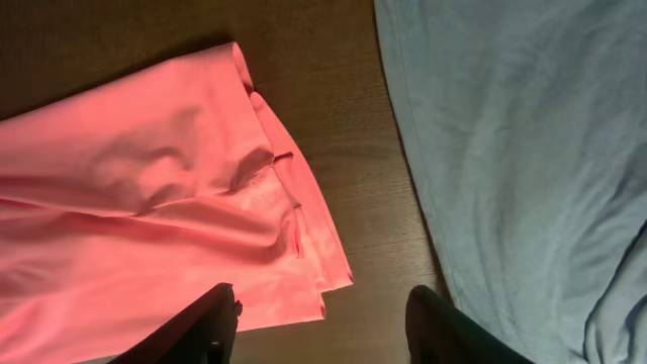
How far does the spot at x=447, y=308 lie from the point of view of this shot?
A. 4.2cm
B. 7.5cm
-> B. 7.5cm
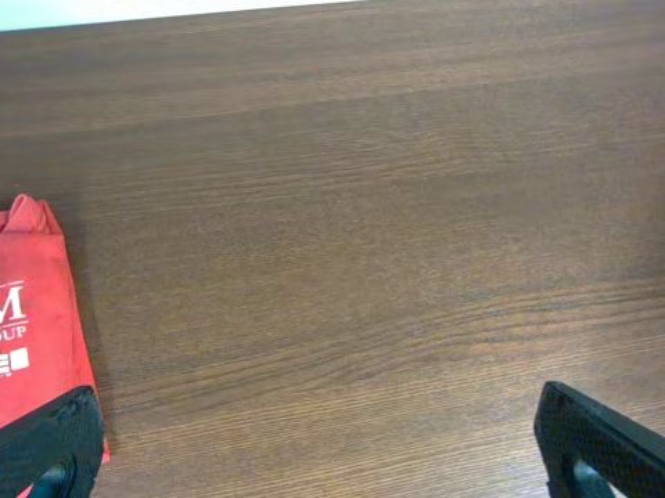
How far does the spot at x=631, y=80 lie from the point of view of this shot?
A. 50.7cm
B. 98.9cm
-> A. 50.7cm
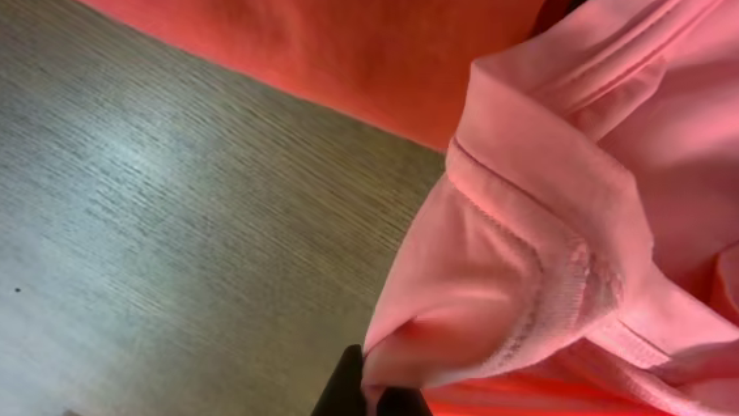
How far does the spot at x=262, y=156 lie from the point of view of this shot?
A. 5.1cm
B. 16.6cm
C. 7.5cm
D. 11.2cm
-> B. 16.6cm
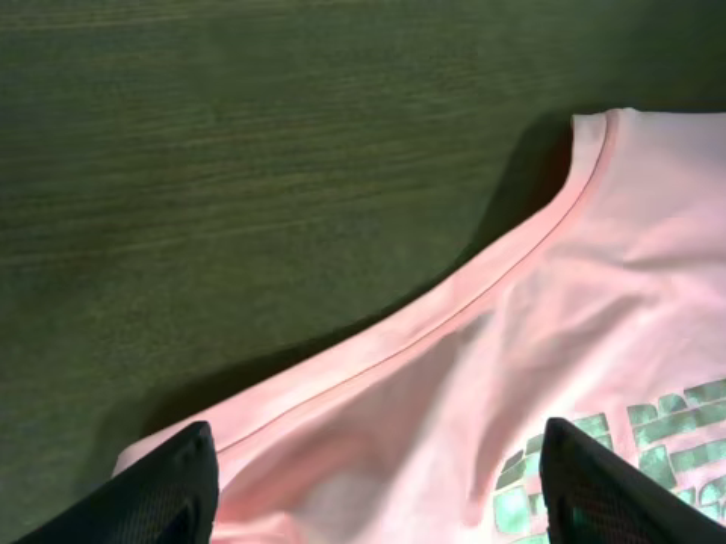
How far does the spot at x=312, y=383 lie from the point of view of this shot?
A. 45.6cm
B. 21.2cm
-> B. 21.2cm
